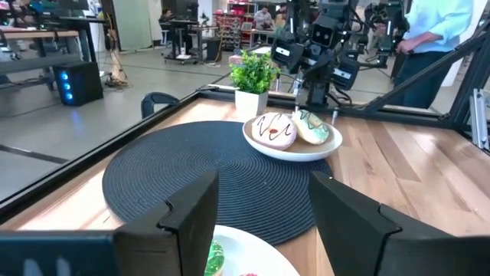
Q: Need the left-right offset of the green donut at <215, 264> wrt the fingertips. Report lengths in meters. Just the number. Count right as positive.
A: -0.041
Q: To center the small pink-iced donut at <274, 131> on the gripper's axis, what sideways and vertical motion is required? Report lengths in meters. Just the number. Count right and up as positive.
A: (0.042, -0.094)
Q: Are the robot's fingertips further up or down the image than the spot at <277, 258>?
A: up
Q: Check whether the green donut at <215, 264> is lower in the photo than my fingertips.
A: yes
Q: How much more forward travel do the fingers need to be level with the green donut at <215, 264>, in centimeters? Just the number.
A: 8.7
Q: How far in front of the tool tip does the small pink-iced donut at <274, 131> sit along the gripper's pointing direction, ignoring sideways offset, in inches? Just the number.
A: 14.5
